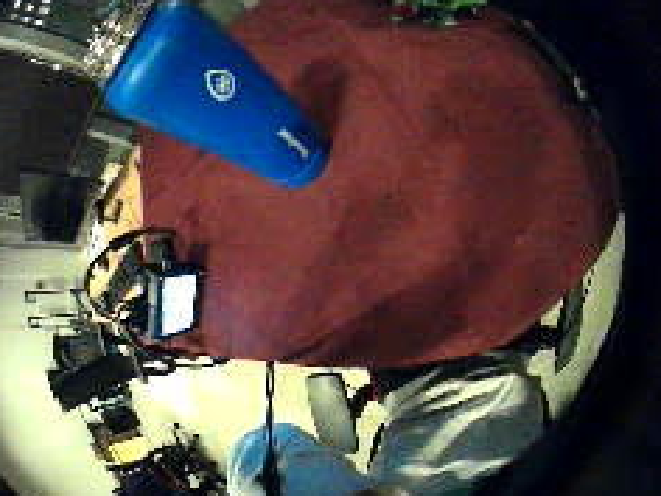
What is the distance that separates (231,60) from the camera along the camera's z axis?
0.098 metres

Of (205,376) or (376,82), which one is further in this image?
(205,376)

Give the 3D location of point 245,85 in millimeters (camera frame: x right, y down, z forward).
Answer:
(-53, -114, 119)

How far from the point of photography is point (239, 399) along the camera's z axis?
4.700 feet

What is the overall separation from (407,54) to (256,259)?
1.298 feet

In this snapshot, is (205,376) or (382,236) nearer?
(382,236)

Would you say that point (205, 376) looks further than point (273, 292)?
Yes

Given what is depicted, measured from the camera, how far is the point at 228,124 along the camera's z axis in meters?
0.133

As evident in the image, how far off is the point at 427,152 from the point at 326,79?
0.182 m

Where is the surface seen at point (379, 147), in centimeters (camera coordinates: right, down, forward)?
(6.9, -12.9, 27.3)

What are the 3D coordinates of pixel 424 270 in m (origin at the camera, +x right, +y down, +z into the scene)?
(0.121, 0.029, 0.279)

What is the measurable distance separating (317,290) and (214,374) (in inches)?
69.46

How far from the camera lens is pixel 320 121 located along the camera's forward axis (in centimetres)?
28.8

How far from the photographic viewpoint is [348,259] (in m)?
0.302

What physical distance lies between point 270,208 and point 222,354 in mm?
314

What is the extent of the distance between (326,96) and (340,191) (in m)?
0.147

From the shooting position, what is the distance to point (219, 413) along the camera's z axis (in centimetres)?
153.7

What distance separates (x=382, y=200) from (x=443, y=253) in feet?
0.338

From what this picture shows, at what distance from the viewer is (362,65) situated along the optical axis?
0.260 metres

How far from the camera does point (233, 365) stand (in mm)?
1400

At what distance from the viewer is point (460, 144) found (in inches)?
9.70
